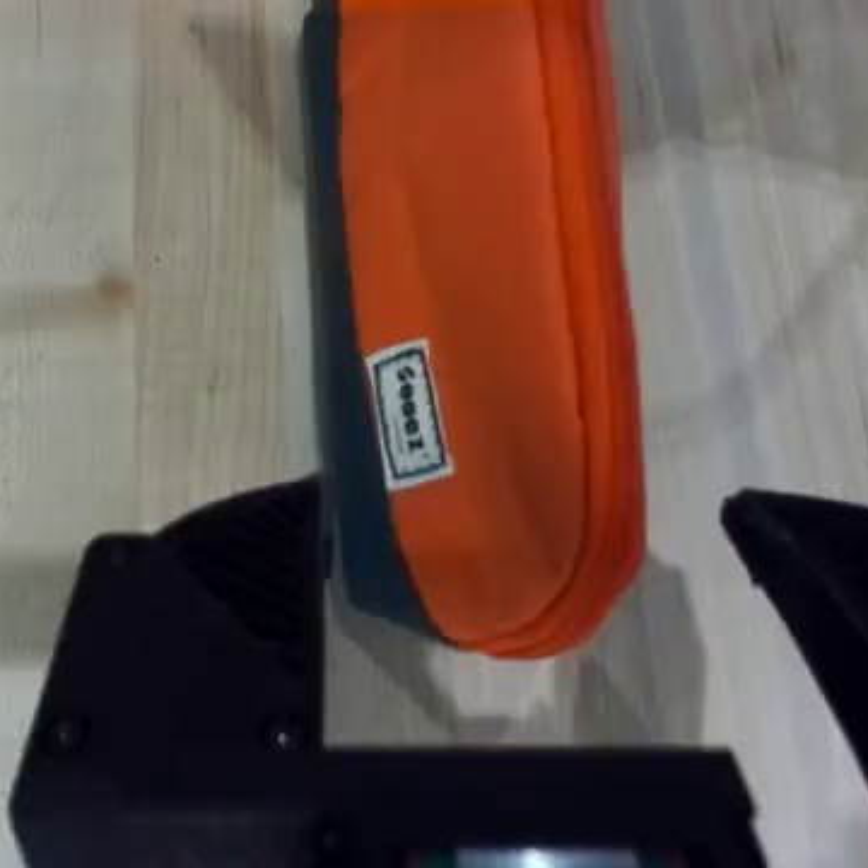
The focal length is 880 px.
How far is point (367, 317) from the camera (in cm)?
23.7
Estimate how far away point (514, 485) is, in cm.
20.0
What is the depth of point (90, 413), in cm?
26.2
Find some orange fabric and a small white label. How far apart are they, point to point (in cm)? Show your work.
Orange fabric: at (478, 169), depth ≈ 20.9 cm
Small white label: at (415, 454), depth ≈ 22.4 cm
Difference in the image plane ≈ 6.9 cm
Depth difference = 22.4 − 20.9 = 1.5 cm
Total distance = √(difference in the image plane² + depth difference²) = √(6.9² + 1.5²) = 7.1 cm
